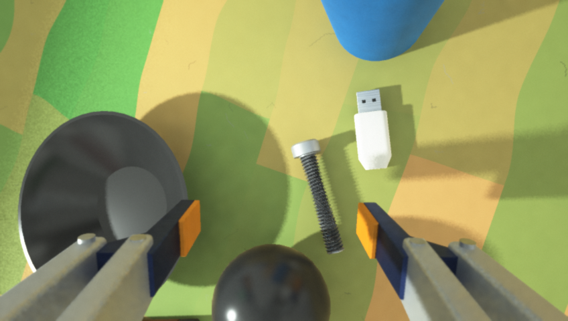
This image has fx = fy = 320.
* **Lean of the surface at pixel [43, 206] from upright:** 45°
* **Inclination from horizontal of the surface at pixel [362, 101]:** 0°
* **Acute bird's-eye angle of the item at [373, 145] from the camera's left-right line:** 85°
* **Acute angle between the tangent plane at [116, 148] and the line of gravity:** 49°
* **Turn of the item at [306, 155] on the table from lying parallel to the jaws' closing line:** 73°
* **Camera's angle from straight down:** 14°
